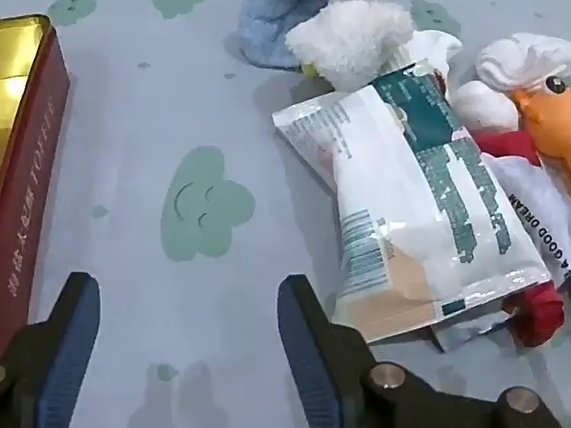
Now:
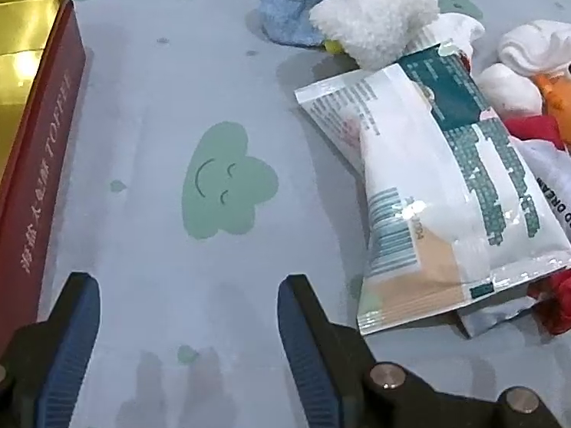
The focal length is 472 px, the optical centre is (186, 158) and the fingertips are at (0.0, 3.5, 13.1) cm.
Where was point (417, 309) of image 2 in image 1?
[390, 326]
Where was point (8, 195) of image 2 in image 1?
out of view
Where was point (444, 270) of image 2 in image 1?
[415, 288]
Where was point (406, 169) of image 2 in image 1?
[378, 190]
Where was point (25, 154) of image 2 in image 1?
[11, 179]
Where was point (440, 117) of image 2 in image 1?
[412, 138]
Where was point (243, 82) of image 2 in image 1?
[222, 105]
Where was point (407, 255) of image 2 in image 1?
[378, 275]
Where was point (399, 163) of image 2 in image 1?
[371, 185]
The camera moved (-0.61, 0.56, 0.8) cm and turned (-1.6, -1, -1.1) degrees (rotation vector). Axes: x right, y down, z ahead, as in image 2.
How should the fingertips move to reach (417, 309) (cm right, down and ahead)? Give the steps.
Same point in image 1: (390, 326)
Lens distortion: too large to triangulate
Estimated depth ≈ 15.8 cm
Right of the camera ≈ 8.8 cm
Down from the camera ≈ 5.8 cm
Offset = (right, down, depth) - fingertips = (8.8, 5.8, 15.8) - (0.0, 3.5, 13.1) = (8.8, 2.3, 2.7) cm
Between the fingers? no
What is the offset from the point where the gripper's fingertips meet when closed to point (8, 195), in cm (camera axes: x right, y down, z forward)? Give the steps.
Same point in image 1: out of view, so can't triangulate
Estimated depth ≈ 16.8 cm
Right of the camera ≈ -6.7 cm
Down from the camera ≈ 1.4 cm
Offset = (right, down, depth) - fingertips = (-6.7, 1.4, 16.8) - (0.0, 3.5, 13.1) = (-6.7, -2.1, 3.7) cm
Between the fingers? no
